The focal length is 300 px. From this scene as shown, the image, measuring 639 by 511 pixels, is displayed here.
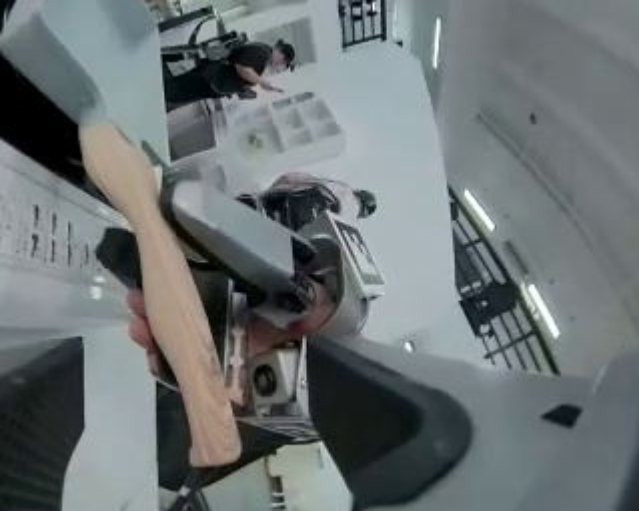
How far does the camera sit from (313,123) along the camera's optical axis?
3.133 metres

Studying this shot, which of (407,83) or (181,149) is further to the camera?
(407,83)

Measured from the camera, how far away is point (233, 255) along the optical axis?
15.3 cm

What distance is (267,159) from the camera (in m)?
2.992

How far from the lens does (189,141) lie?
278.6cm

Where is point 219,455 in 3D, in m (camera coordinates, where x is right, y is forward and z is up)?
(-0.037, 0.124, -0.092)

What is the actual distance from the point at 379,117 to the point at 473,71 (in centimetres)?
304.0

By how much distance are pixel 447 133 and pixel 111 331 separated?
6.738 metres

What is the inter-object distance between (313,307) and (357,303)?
2.8cm

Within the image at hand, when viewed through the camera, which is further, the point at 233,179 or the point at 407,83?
the point at 407,83

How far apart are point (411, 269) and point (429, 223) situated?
451mm

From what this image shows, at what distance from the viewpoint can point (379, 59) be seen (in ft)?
12.286

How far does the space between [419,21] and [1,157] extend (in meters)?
5.974

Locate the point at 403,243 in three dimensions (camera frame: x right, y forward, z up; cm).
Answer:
(71.7, 271.9, 9.0)

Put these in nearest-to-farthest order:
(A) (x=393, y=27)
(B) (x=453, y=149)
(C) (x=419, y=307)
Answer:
1. (C) (x=419, y=307)
2. (A) (x=393, y=27)
3. (B) (x=453, y=149)

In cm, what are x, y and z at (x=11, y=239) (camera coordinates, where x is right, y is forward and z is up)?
(-14.8, 9.9, 0.0)

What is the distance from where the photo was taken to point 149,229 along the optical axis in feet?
0.393

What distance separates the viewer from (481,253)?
4471mm

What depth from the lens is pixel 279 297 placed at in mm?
187

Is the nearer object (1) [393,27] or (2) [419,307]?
(2) [419,307]

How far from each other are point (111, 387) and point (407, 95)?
3.945 m

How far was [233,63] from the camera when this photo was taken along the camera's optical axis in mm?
2154

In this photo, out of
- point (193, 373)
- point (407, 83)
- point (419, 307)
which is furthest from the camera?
point (407, 83)
